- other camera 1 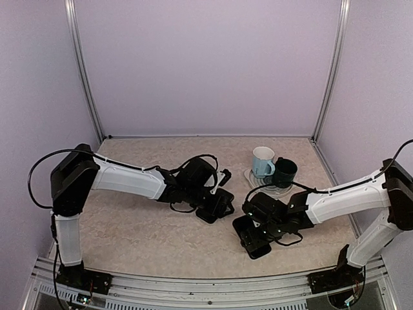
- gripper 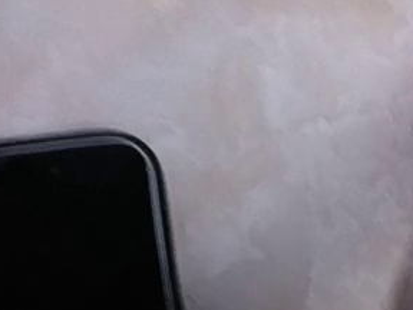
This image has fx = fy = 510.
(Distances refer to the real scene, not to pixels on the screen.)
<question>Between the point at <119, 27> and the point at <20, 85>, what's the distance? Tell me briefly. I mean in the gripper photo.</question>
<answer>About 3.9 cm.</answer>
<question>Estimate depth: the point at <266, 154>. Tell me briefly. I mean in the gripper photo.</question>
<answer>16.6 cm, roughly.</answer>
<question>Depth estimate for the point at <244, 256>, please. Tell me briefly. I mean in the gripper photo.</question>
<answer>Roughly 15.3 cm.</answer>
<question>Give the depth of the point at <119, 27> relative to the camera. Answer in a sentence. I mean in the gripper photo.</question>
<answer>The camera is 17.4 cm from the point at <119, 27>.</answer>
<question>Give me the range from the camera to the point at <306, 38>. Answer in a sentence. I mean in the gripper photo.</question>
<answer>It's about 18.6 cm away.</answer>
